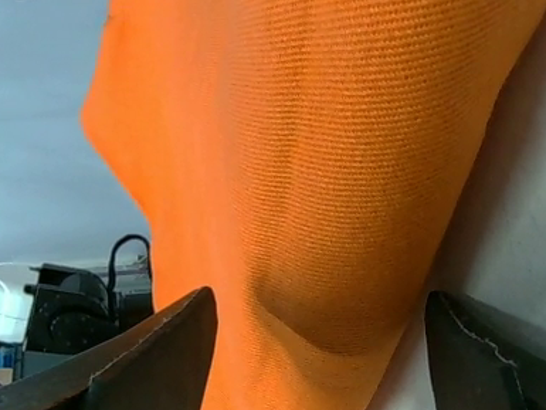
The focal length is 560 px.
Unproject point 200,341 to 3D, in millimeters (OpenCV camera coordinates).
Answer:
(-17, 33, 136)

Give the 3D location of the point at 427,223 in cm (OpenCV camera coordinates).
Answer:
(3.3, 0.4, 11.6)

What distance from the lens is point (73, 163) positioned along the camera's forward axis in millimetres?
817

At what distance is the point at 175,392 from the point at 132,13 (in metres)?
0.311

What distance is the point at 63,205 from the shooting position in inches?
33.78

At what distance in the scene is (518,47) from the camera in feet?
0.317

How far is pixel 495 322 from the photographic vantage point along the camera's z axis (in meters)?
0.119

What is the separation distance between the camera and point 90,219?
888 mm

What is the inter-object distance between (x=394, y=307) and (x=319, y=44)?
0.214ft

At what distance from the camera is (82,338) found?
0.536 m

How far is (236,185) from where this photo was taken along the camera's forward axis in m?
0.147

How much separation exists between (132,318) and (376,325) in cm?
46.1

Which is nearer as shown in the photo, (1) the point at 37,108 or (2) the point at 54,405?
(2) the point at 54,405

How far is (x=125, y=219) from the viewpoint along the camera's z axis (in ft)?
2.968

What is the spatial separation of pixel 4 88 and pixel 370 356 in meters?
0.697

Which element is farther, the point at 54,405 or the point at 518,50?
the point at 518,50

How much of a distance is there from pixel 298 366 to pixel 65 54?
2.147 ft

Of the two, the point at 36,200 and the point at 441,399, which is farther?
the point at 36,200

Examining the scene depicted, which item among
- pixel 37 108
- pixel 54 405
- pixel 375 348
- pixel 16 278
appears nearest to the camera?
pixel 54 405

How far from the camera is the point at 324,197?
0.117 m

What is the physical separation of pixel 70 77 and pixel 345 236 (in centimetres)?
68.7

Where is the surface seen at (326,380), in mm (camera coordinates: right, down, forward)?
(15, 49, 150)

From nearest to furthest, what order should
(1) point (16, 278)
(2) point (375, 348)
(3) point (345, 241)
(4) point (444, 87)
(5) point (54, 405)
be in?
(5) point (54, 405), (4) point (444, 87), (3) point (345, 241), (2) point (375, 348), (1) point (16, 278)
